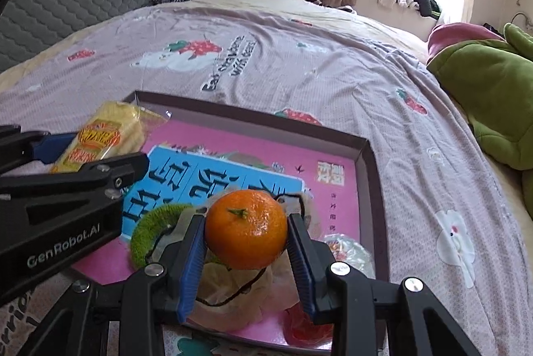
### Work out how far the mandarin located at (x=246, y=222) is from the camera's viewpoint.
Roughly 9.9 cm.

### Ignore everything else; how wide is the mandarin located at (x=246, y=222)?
Roughly 3.5 cm.

